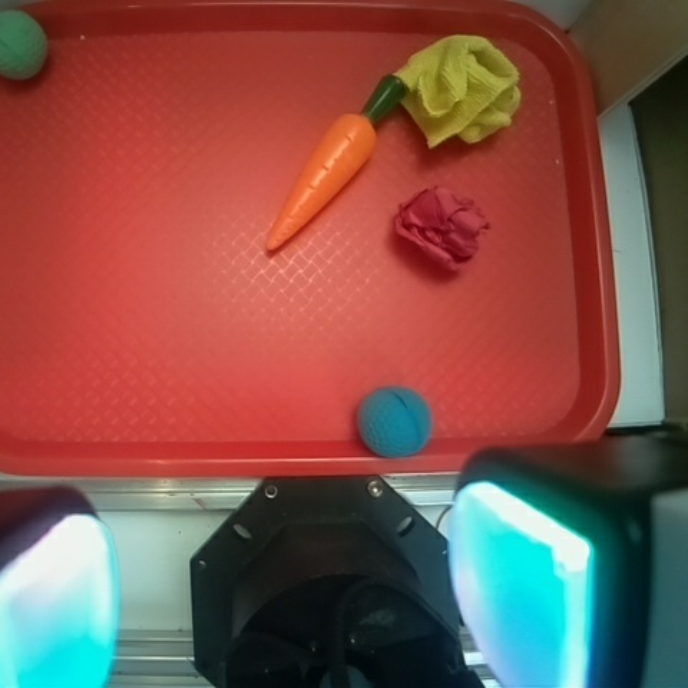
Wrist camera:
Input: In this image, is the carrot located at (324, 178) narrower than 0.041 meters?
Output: yes
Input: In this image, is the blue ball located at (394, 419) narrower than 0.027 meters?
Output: no
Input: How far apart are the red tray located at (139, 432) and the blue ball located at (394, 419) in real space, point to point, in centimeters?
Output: 15.1
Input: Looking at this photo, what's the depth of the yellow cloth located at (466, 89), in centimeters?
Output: 26.1
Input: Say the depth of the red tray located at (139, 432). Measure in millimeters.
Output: 285
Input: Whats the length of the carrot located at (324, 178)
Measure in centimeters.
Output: 12.9
